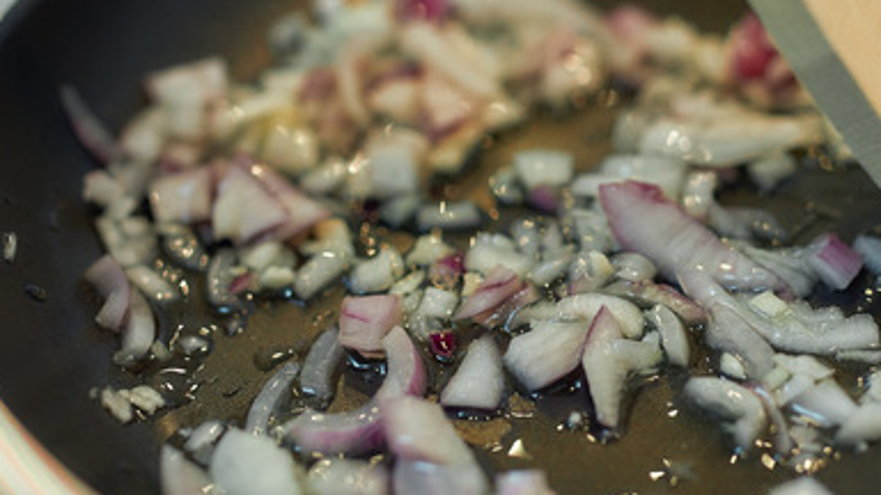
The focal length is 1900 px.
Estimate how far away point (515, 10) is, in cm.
40.1
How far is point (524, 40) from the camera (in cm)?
39.7
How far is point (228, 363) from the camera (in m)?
0.325
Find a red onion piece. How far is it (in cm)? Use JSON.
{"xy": [677, 239], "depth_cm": 33.5}
